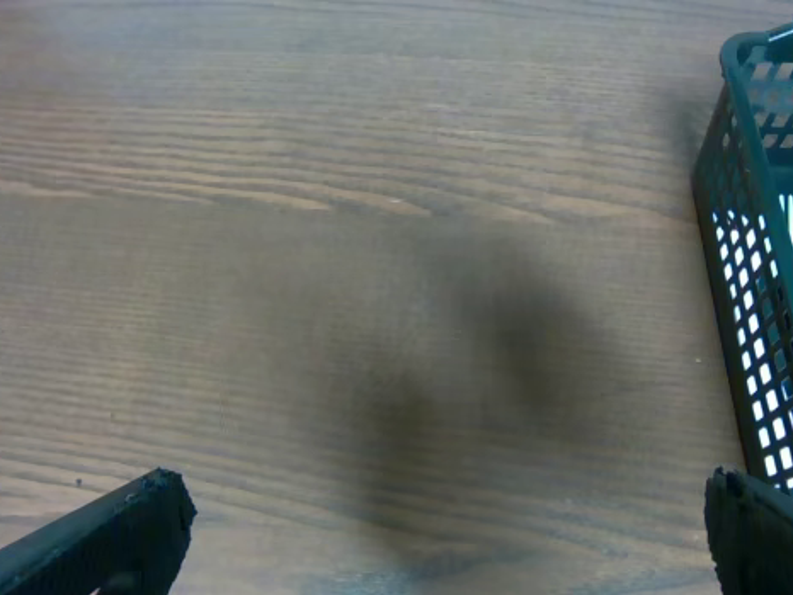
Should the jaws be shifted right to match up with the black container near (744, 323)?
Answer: yes
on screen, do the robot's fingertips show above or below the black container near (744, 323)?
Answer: Below.
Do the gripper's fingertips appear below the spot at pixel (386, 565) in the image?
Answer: No.
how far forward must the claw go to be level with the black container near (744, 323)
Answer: 16.1 cm forward.
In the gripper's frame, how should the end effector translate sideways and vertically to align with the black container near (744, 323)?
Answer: 14.4 cm right; 5.0 cm down.
